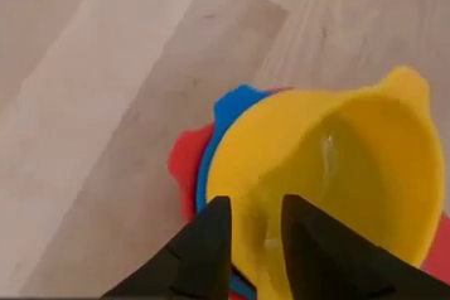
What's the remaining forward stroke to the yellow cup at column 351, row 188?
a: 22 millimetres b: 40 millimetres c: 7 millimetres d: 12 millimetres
b
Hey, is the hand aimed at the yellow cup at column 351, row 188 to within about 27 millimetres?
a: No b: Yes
a
